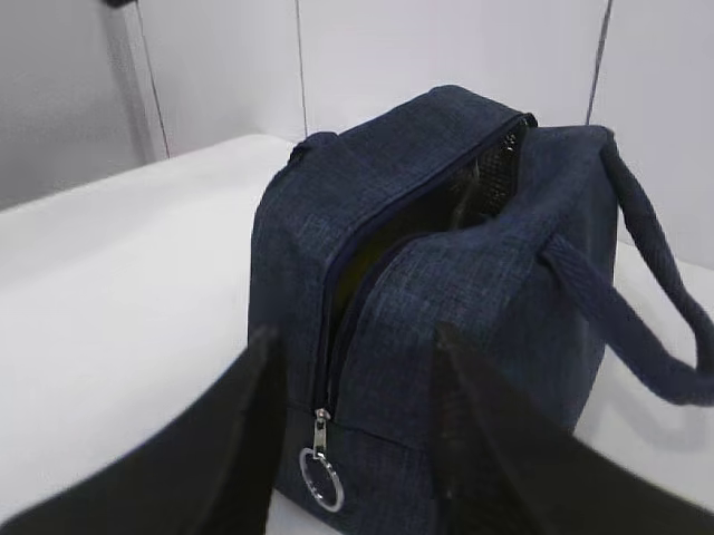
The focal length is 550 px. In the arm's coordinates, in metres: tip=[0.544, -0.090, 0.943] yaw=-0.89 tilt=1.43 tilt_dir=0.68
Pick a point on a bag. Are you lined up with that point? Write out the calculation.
Bag: at (468, 290)
Spot straight below the gripper: below the picture
Offset right in the picture ≈ 0.041 m
Offset up in the picture ≈ 0.062 m
Picture right, in the arm's axes = (cos(yaw), sin(yaw)) = (cos(-0.89), sin(-0.89)) = (0.629, -0.777)
Picture up, in the arm's axes = (-sin(yaw), cos(yaw)) = (0.777, 0.629)
Move = offset right × picture right + offset up × picture up = 0.041 × (0.629, -0.777) + 0.062 × (0.777, 0.629) = (0.074, 0.007) m
New position = tip + move = (0.544, -0.090) + (0.074, 0.007) = (0.618, -0.083) m
Length of the move = √(0.074² + 0.007²) = 0.074 m
Lined up (within 0.02 m)? 0.074 ≥ 0.02, so no
